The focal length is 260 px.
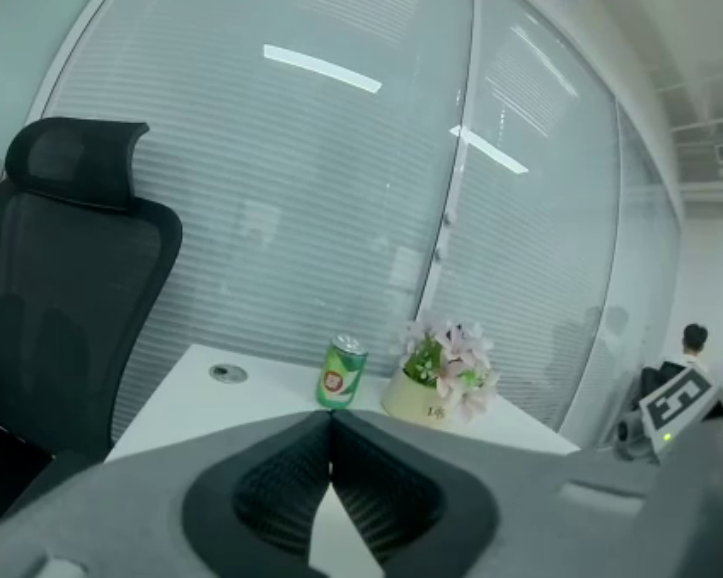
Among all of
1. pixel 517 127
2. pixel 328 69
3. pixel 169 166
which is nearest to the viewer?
pixel 169 166

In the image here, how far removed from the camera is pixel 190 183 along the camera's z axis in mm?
453

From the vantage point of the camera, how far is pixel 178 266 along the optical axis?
1.545ft

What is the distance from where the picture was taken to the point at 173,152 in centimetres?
42.8

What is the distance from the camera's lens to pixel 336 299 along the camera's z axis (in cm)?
59.7

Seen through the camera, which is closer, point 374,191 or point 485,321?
point 374,191

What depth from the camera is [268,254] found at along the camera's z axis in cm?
53.2

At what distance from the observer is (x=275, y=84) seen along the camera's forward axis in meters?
0.47

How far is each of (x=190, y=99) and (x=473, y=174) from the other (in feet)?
2.41

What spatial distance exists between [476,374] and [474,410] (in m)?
0.06

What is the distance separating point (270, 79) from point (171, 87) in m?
0.23

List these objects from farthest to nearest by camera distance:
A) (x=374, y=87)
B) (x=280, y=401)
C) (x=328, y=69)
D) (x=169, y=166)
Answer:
(x=374, y=87) > (x=328, y=69) > (x=169, y=166) > (x=280, y=401)

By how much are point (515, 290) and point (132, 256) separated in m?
0.99

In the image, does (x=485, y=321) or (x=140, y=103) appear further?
(x=485, y=321)

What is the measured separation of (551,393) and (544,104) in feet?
3.83

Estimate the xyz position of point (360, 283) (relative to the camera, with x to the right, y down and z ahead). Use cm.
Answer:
(-0.2, -1.2, 61.0)

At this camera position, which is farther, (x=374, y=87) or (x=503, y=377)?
(x=503, y=377)

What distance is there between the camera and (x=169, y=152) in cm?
42.5

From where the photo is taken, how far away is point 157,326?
18.48 inches

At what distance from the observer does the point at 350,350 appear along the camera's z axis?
0.39m

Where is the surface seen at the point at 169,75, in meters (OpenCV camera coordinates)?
(-0.419, -0.489, 0.385)

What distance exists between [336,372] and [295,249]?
291 mm

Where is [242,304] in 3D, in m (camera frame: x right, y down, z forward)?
(-0.260, 0.034, 0.529)
